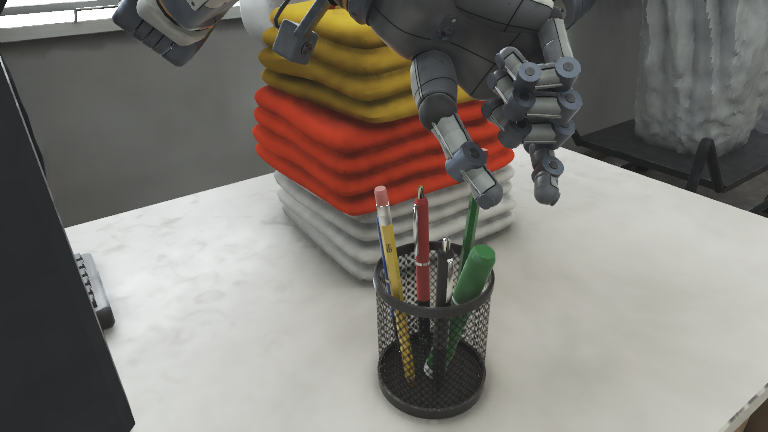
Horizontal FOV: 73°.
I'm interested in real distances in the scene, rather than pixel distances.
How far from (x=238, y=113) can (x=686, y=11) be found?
1530mm

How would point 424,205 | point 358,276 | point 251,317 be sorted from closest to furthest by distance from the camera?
point 424,205
point 251,317
point 358,276

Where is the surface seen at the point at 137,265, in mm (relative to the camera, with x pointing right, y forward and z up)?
(-261, 545, -52)

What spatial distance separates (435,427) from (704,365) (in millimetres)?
219

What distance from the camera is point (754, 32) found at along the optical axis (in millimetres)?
1648

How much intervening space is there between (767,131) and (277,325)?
3.114 m

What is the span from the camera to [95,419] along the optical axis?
0.198m

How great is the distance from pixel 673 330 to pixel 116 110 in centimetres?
132.9

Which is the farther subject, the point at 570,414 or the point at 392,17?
the point at 570,414

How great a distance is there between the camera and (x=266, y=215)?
2.090 ft

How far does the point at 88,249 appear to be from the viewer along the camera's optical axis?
0.577 meters

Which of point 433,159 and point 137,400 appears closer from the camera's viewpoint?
point 137,400

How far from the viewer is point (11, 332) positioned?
16.9 cm

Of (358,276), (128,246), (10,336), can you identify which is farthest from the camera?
(128,246)

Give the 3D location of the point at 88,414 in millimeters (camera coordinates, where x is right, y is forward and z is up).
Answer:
(-112, 195, -75)

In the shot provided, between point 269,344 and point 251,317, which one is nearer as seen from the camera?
point 269,344

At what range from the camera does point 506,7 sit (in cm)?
28.1

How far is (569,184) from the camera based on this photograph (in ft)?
2.269

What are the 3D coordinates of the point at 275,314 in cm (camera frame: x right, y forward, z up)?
(-9.9, 46.8, -9.0)

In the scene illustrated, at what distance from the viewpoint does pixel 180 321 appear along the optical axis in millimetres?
463

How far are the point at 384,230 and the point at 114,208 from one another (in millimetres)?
1324

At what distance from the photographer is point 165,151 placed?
1.422m

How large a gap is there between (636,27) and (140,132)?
7.339 ft
